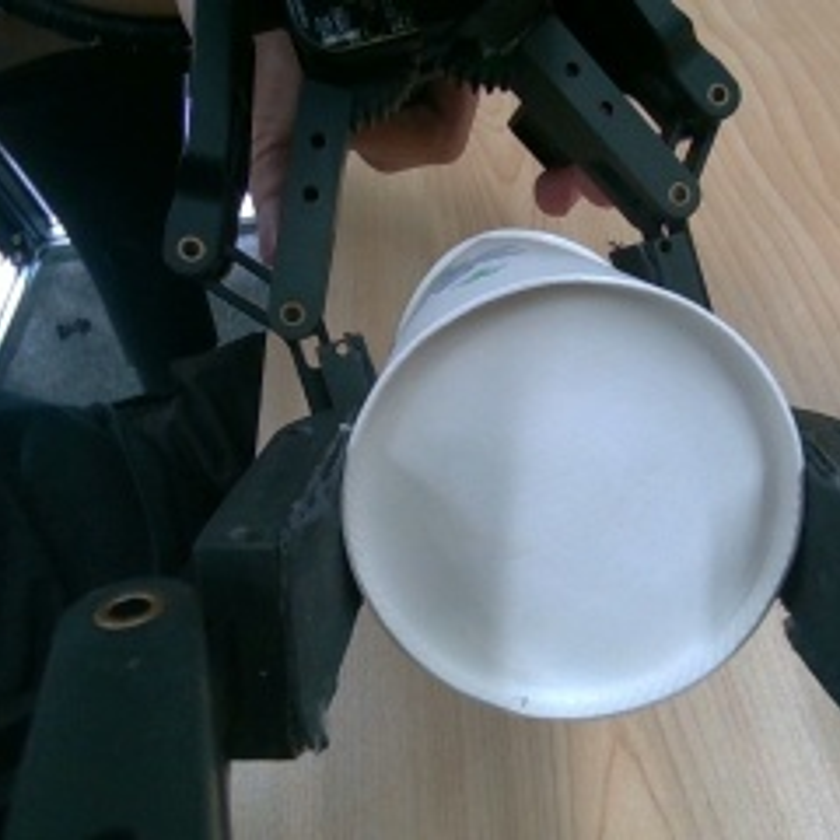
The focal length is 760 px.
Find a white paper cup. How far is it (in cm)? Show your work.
Location: (572, 481)
Endpoints: (372, 396), (773, 596)
Size in the image = sqrt((773 - 372)**2 + (596 - 396)**2) = 448 px
True size ~ 5.1 cm
Depth = focal length * true size / size in the image = 760 * 5.1 / 448 = 8.7 cm
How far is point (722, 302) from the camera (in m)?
0.265
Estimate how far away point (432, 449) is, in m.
0.085
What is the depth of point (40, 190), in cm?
42.1
